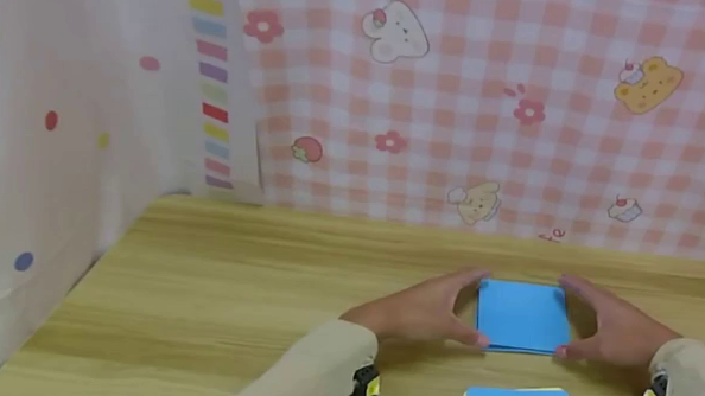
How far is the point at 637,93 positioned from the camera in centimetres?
55.8

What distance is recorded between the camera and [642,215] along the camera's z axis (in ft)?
2.17

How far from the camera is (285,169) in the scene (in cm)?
76.3

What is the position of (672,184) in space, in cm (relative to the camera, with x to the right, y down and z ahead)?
(36.2, -2.0, 62.2)

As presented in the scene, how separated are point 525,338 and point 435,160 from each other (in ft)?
0.82

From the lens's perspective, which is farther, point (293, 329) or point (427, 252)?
point (427, 252)

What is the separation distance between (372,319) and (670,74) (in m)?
0.39

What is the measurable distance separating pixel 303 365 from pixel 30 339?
12.27 inches

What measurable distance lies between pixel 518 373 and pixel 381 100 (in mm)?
348

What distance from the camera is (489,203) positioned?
721mm

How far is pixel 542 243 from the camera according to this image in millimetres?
726

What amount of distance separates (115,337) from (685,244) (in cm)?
64.0

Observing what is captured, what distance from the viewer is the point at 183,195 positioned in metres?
0.84

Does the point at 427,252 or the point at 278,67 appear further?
the point at 427,252

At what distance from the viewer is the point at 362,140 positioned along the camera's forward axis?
0.69 m

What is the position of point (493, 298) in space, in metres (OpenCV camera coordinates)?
(0.156, 0.126, 0.648)

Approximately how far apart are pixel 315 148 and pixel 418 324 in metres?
0.29

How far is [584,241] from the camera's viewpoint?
70.8 cm

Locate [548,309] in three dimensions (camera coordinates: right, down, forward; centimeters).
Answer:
(21.6, 14.0, 63.5)

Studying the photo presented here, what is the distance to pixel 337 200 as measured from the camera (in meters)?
0.77
